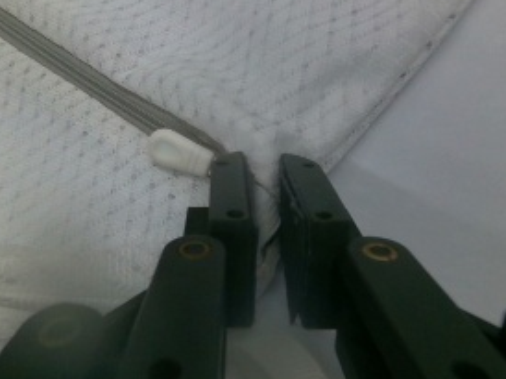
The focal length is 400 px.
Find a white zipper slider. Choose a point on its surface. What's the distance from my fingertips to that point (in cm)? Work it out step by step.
Where the fingertips would meet: at (258, 185), depth ≈ 11.2 cm
White zipper slider: at (178, 152), depth ≈ 10.0 cm
Forward = object depth - fingertip depth = 10.0 - 11.2 = -1.2 cm
Right of the fingertips ≈ -2.1 cm
Down from the fingertips ≈ -0.9 cm
Straight-line distance = √(forward² + right² + down²) = √((-1.2)² + (-2.1)² + (-0.9)²) = 2.6 cm
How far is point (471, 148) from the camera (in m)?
0.119
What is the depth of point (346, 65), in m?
0.106
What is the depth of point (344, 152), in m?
0.100
